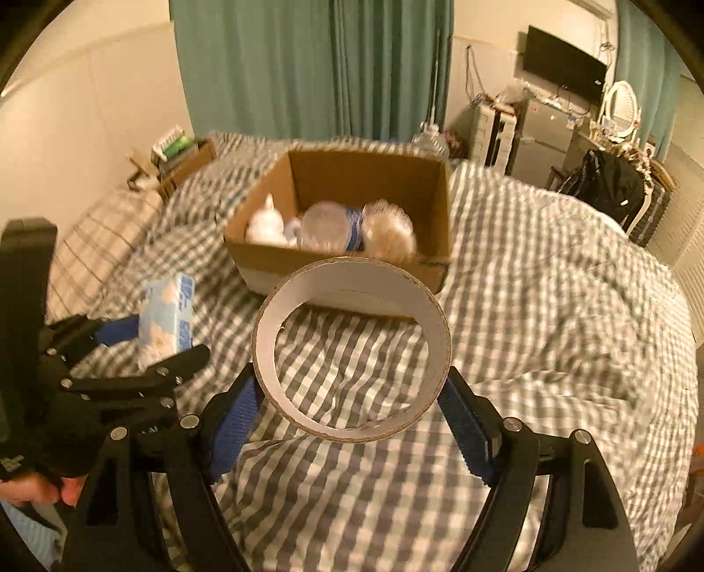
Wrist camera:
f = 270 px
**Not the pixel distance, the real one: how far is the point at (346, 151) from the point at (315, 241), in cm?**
roughly 13.8 centimeters

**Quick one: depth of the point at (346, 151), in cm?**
Around 31.6 centimeters.

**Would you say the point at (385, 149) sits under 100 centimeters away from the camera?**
Yep

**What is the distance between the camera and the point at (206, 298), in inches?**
I'd say 12.4 inches.

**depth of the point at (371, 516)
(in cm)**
About 14.0 centimeters.

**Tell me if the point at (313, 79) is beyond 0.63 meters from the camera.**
Yep

